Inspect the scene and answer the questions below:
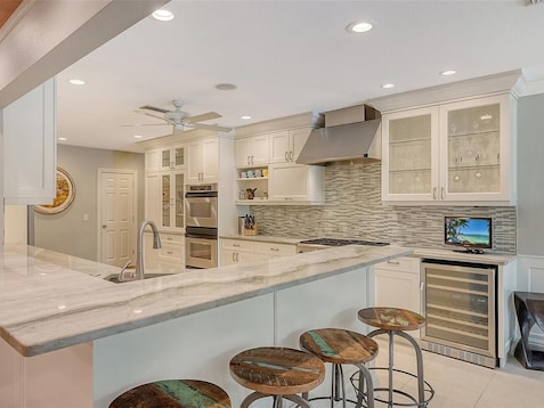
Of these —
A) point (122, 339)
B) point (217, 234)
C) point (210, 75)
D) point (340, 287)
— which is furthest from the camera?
point (217, 234)

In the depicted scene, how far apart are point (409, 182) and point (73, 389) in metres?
3.40

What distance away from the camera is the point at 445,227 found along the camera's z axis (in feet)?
12.2

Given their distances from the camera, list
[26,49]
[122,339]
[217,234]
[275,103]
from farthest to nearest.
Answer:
[217,234], [275,103], [26,49], [122,339]

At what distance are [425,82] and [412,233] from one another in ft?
5.04

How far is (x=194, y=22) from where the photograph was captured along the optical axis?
6.88ft

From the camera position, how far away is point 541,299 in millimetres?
3178

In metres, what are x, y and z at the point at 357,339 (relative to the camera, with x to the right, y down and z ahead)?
(0.40, 0.64, 1.79)

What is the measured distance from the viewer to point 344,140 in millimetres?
4051

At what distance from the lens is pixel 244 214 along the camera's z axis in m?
5.43

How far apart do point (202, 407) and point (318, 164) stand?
368 cm

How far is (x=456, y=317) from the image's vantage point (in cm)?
337

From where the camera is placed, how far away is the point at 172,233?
5.65 m

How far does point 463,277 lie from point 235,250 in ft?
8.78

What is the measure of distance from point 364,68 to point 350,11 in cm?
92

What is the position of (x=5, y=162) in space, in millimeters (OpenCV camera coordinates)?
(-1771, -276, 2319)

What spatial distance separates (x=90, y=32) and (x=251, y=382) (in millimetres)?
1344

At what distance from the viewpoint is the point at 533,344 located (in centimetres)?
350

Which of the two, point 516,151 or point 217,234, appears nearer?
point 516,151

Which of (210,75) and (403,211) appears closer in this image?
(210,75)

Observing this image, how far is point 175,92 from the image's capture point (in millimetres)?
3393

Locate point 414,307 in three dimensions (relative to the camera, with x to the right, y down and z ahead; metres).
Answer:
(1.30, 0.95, 3.50)

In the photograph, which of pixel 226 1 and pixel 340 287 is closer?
pixel 226 1
